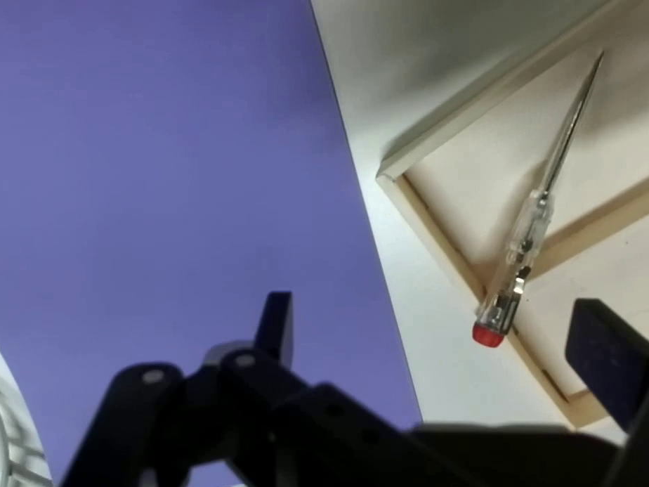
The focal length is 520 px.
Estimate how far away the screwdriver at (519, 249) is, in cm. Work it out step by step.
True size ≈ 12.9 cm
Edge pixels: (484, 344), (583, 81)
Size in the image = √((583 − 484)² + (344 − 81)²) = 281 px
Distance = focal length × true size / size in the image = 520 × 12.9 / 281 = 23.9 cm
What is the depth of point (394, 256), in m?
0.282
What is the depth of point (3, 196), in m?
0.295
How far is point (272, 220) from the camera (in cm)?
28.2
